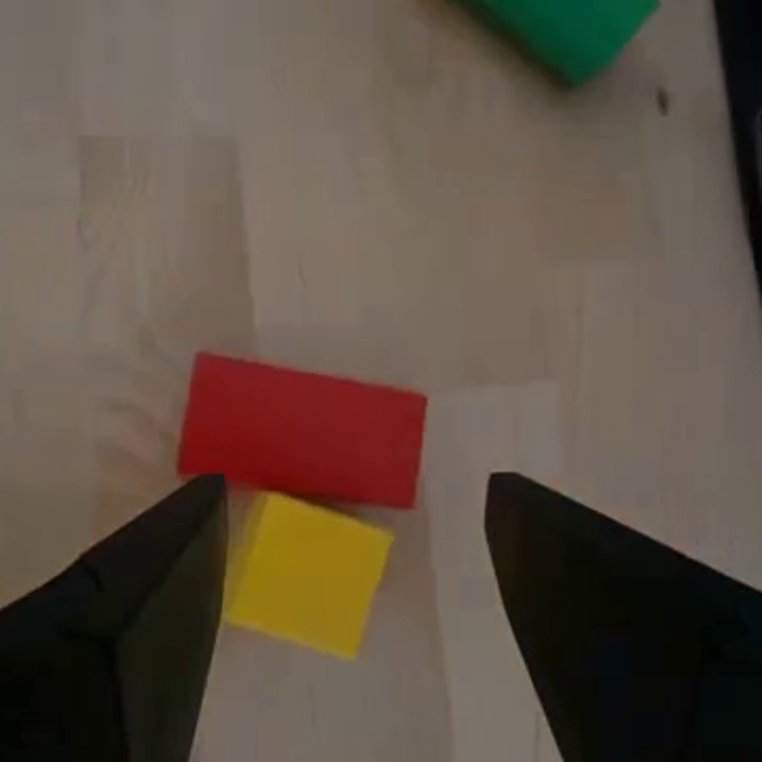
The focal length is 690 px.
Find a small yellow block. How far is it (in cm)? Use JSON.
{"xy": [307, 572], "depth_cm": 15.3}
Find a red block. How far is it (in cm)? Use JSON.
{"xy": [303, 430], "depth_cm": 17.2}
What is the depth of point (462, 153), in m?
0.206
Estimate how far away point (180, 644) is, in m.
0.080
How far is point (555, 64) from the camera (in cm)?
20.2
